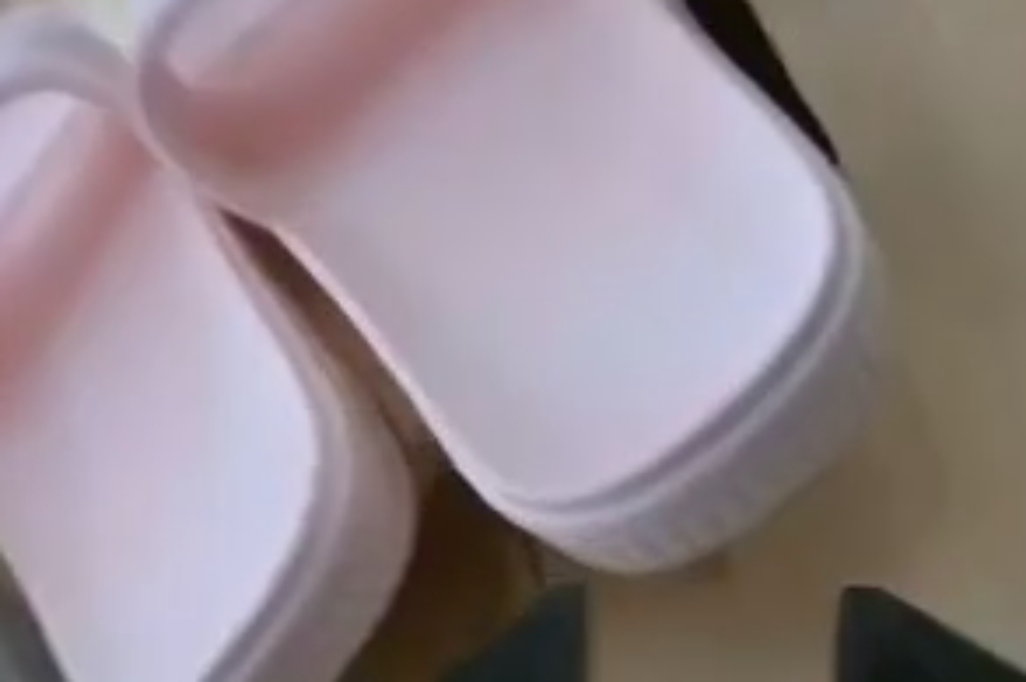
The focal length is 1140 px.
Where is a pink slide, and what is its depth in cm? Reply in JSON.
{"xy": [435, 92], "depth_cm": 22.5}
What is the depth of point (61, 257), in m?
0.260
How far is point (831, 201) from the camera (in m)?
0.171
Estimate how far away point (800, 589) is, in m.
0.228
